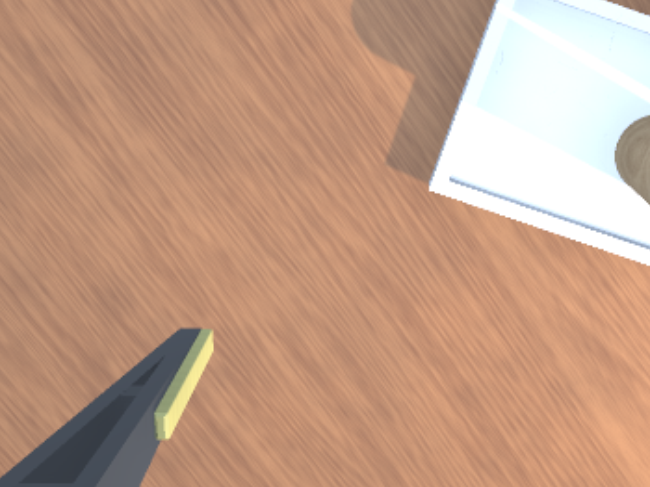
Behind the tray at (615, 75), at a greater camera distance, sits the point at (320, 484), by 9.9 cm.
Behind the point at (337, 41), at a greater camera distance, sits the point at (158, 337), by 6.6 cm.
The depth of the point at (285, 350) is 47.0 cm.
